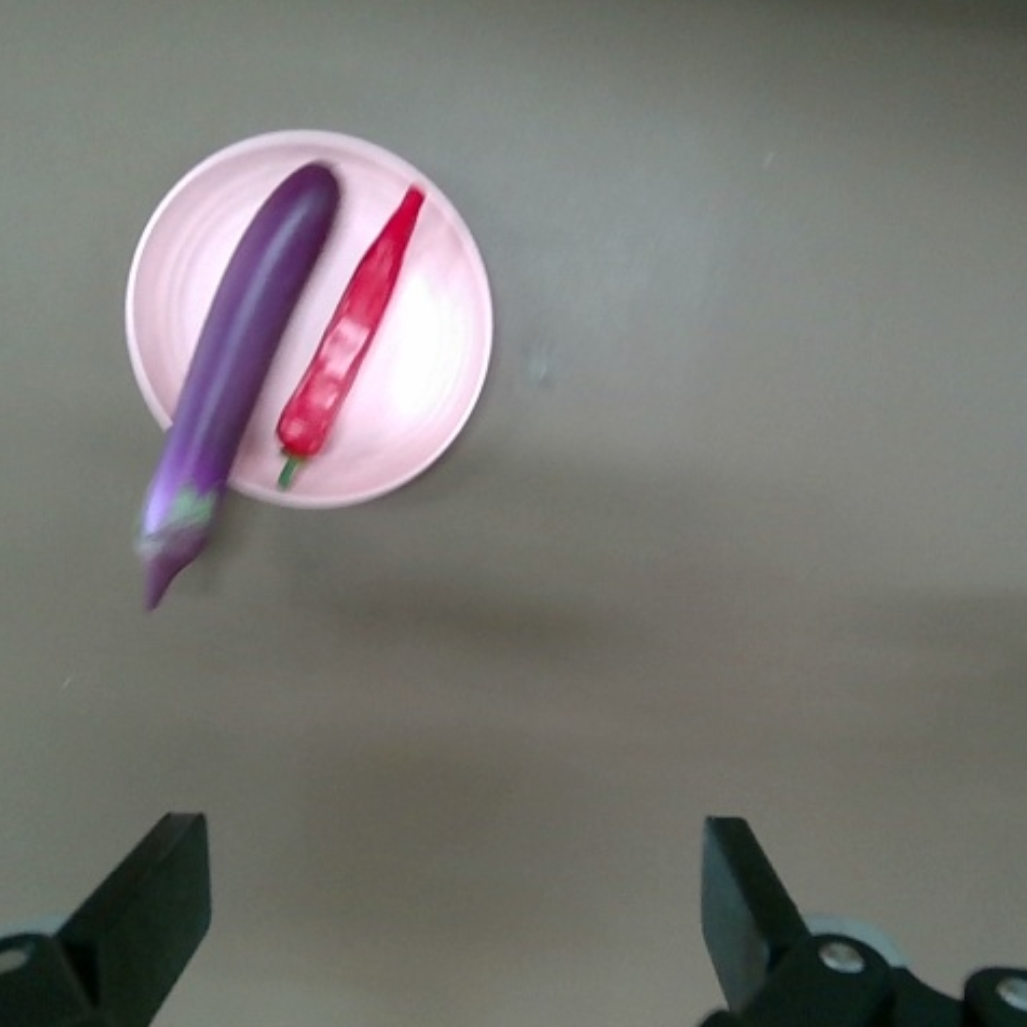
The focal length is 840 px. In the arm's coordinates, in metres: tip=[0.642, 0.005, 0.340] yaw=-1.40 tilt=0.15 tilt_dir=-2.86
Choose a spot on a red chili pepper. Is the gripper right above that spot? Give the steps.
Red chili pepper: pixel (305, 421)
Spot straight below the gripper: (484, 489)
Offset right in the image ≈ -0.098 m
Offset up in the image ≈ 0.046 m
Image right, in the arm's axes = (cos(yaw), sin(yaw)) = (cos(-1.40), sin(-1.40)) = (0.170, -0.985)
Image up, in the arm's axes = (-sin(yaw), cos(yaw)) = (0.985, 0.170)
Move = offset right * image right + offset up * image up = -0.098 * (0.170, -0.985) + 0.046 * (0.985, 0.170) = (0.029, 0.104) m
Goal = tip + move = (0.642, 0.005) + (0.029, 0.104) = (0.671, 0.109) m
Length of the move = sqrt(0.029^2 + 0.104^2) = 0.108 m
Lined up (within 0.02 m)? 0.108 >= 0.02, so no
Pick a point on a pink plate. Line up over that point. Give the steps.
Pink plate: pixel (415, 391)
Spot straight below the gripper: (484, 489)
Offset right in the image ≈ -0.038 m
Offset up in the image ≈ 0.059 m
Image right, in the arm's axes = (cos(yaw), sin(yaw)) = (cos(-1.40), sin(-1.40)) = (0.170, -0.985)
Image up, in the arm's axes = (-sin(yaw), cos(yaw)) = (0.985, 0.170)
Move = offset right * image right + offset up * image up = -0.038 * (0.170, -0.985) + 0.059 * (0.985, 0.170) = (0.052, 0.047) m
Goal = tip + move = (0.642, 0.005) + (0.052, 0.047) = (0.694, 0.052) m
Length of the move = sqrt(0.052^2 + 0.047^2) = 0.070 m
Already lined up (within 0.02 m)? 0.070 >= 0.02, so no
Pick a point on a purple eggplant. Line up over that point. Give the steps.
Purple eggplant: pixel (272, 262)
Spot straight below the gripper: (484, 489)
Offset right in the image ≈ -0.105 m
Offset up in the image ≈ 0.131 m
Image right, in the arm's axes = (cos(yaw), sin(yaw)) = (cos(-1.40), sin(-1.40)) = (0.170, -0.985)
Image up, in the arm's axes = (-sin(yaw), cos(yaw)) = (0.985, 0.170)
Move = offset right * image right + offset up * image up = -0.105 * (0.170, -0.985) + 0.131 * (0.985, 0.170) = (0.111, 0.126) m
Goal = tip + move = (0.642, 0.005) + (0.111, 0.126) = (0.753, 0.131) m
Length of the move = sqrt(0.111^2 + 0.126^2) = 0.168 m
Already lined up (within 0.02 m)? 0.168 >= 0.02, so no
